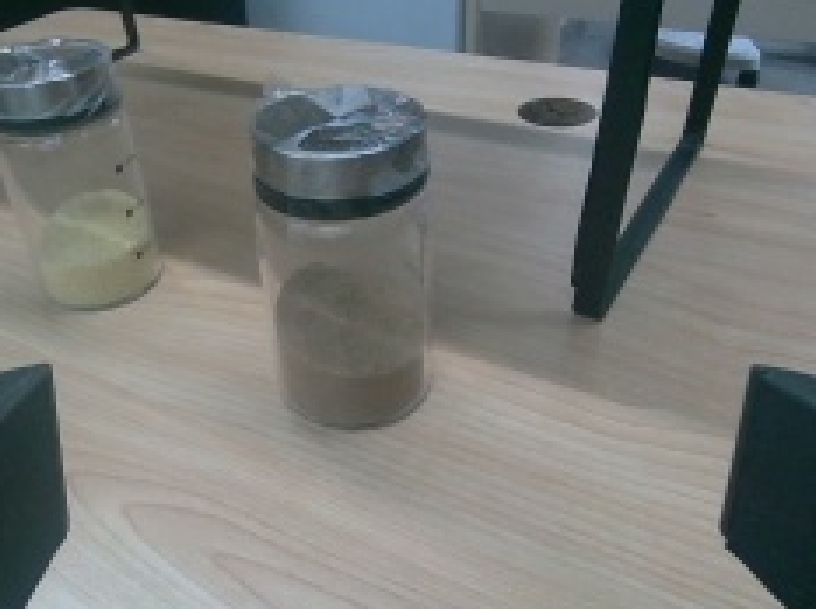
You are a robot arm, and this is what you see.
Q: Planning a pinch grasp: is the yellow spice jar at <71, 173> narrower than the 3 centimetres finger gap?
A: no
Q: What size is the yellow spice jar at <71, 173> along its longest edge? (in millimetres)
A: That's around 133 millimetres.
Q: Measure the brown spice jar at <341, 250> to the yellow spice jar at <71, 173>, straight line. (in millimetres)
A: That's roughly 161 millimetres.
